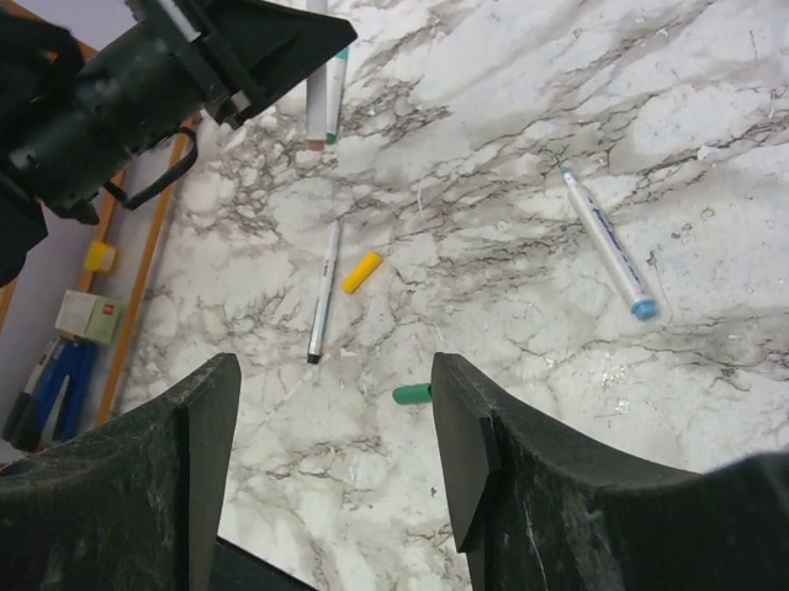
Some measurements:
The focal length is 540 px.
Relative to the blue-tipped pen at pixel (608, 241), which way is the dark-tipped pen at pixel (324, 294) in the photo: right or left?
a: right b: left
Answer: b
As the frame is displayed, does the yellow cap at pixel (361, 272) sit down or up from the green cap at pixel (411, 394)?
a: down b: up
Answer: b
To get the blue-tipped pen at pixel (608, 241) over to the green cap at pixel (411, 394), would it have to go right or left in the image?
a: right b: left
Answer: b
